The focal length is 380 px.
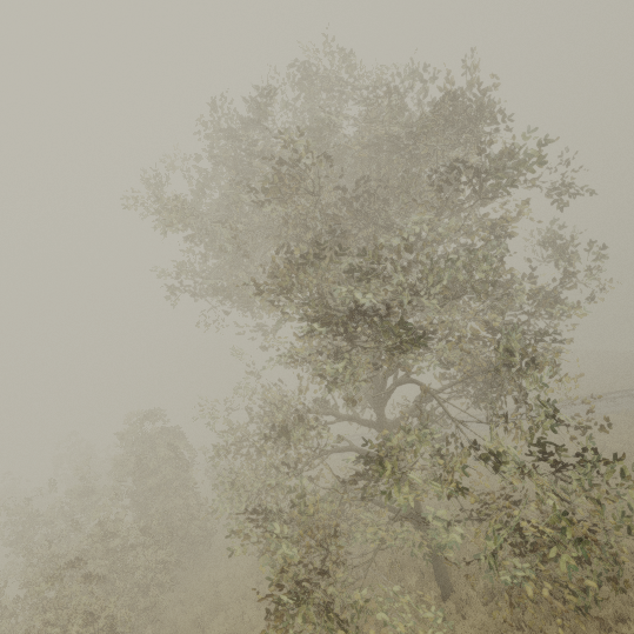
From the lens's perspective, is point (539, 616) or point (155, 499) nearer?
point (539, 616)

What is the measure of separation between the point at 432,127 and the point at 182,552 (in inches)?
768

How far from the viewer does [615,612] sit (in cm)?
1024

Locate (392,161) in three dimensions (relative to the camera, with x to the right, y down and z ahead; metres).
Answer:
(2.05, -4.29, 10.14)

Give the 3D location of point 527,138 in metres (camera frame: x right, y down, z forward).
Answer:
(3.95, -3.39, 7.01)

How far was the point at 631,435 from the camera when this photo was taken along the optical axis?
66.7ft

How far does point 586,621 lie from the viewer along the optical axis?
33.4ft

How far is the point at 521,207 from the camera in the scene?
7397 mm

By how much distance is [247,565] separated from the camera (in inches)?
676

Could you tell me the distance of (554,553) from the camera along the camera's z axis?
217 inches

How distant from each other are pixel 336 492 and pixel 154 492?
12.5 m

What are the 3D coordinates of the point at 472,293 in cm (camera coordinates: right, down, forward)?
(355, -58, 877)

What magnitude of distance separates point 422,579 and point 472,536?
2576 mm

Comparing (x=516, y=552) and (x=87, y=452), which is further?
(x=87, y=452)

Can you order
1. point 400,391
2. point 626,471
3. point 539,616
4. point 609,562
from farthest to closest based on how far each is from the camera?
point 400,391 > point 539,616 > point 609,562 > point 626,471

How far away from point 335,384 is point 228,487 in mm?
7230

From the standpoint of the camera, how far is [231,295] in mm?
12988

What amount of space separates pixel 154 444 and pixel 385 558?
11.9 metres

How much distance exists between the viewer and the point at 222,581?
15809mm

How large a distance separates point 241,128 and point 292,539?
11.2 metres

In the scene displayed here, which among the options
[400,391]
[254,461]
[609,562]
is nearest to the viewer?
[609,562]

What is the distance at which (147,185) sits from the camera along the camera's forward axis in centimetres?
1171

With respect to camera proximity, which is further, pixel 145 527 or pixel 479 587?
pixel 145 527
